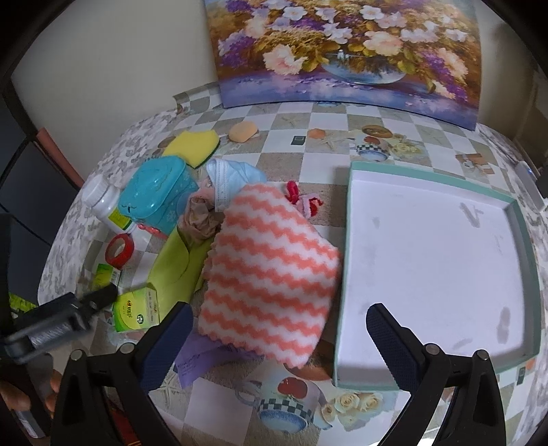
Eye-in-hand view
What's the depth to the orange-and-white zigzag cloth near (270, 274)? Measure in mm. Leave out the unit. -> 161
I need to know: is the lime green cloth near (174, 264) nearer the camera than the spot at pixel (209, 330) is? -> No.
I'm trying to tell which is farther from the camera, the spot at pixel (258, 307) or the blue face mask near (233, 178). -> blue face mask near (233, 178)
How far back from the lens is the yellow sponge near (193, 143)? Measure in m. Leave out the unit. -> 0.304
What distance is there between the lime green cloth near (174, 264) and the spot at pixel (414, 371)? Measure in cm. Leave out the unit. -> 24.4
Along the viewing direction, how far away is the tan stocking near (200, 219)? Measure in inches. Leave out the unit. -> 8.7
